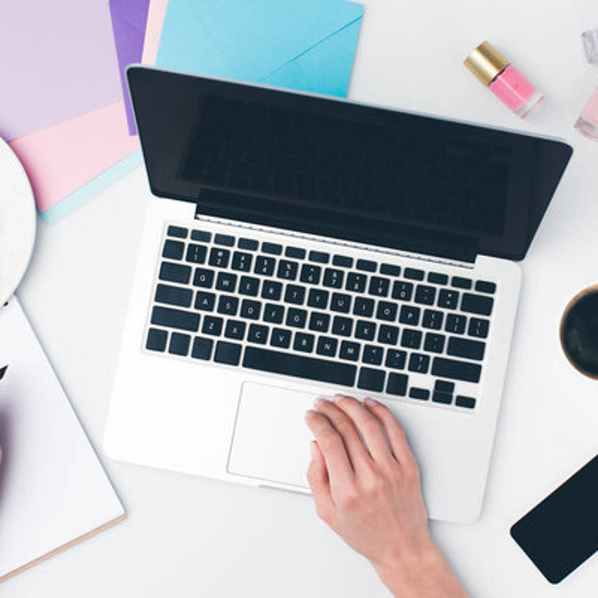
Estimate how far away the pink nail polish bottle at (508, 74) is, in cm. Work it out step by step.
Opposite edges: (471, 50), (533, 109)
True span ≈ 10.6 cm
Span in pixels = √((533 - 471)² + (109 - 50)²) = 86 px
Focal length ≈ 640 px
Distance = focal length · true span / span in pixels = 640 · 10.6 / 86 = 78.9 cm
